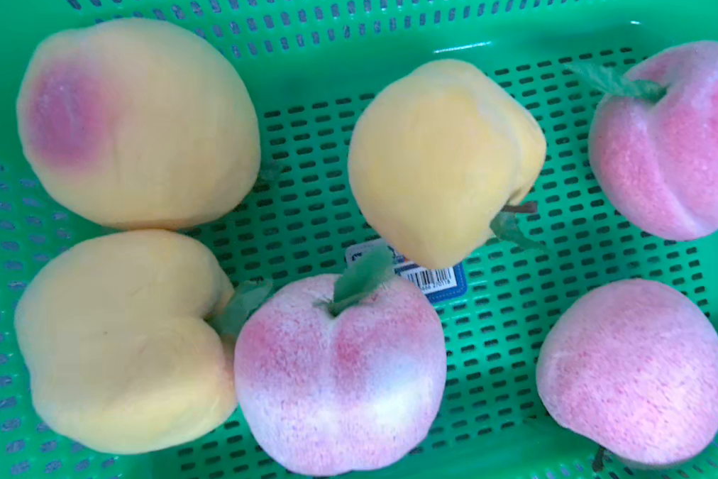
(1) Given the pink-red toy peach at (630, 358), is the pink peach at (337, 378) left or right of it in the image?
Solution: left
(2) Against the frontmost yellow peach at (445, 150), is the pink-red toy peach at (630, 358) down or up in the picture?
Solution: down
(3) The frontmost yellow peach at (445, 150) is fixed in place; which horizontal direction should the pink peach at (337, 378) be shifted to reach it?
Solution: right
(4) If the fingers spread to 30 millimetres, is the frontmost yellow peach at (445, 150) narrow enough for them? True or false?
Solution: false
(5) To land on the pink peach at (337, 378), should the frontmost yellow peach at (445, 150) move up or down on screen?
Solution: down
